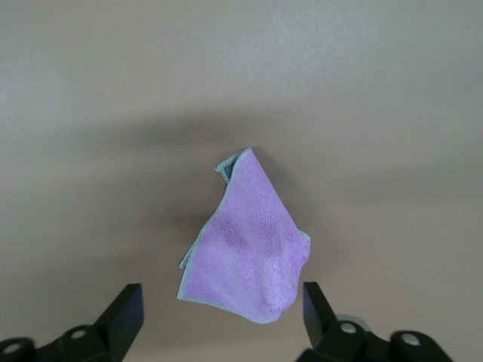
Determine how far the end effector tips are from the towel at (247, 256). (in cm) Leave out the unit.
13.9
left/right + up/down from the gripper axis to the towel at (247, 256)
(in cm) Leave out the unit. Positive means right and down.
(1.6, 3.3)
